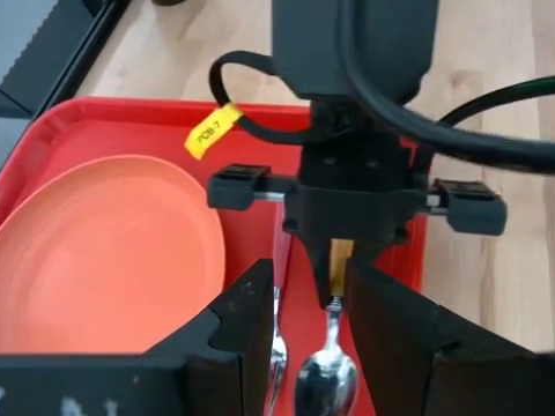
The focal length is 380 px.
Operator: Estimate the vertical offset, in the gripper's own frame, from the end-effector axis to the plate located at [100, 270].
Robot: 12.5 cm down
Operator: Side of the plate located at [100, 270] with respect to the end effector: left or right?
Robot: Left
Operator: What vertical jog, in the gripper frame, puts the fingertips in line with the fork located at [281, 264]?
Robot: 10.0 cm down
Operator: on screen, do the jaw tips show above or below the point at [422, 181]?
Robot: Below
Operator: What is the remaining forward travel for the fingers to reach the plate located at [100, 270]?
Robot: 22.7 cm
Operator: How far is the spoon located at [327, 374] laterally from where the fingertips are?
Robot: 2.6 cm to the right
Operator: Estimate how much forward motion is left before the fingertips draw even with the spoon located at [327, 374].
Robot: 11.1 cm
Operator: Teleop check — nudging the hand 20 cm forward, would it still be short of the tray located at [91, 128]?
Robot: Yes
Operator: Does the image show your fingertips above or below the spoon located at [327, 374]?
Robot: Above
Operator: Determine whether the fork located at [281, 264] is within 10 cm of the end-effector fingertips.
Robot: No
